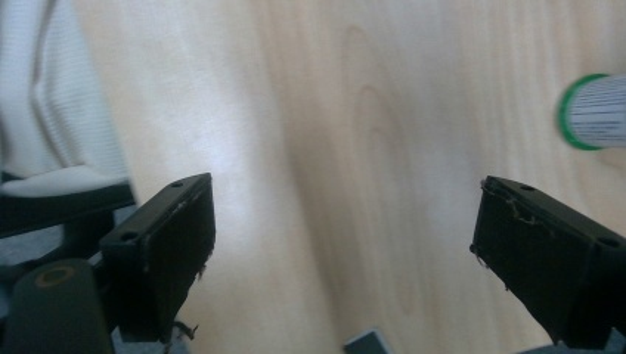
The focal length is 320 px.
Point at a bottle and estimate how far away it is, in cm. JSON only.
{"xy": [595, 111], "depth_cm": 15.0}
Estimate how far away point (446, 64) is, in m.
0.161
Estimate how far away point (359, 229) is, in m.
0.170
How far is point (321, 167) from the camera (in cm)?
16.5
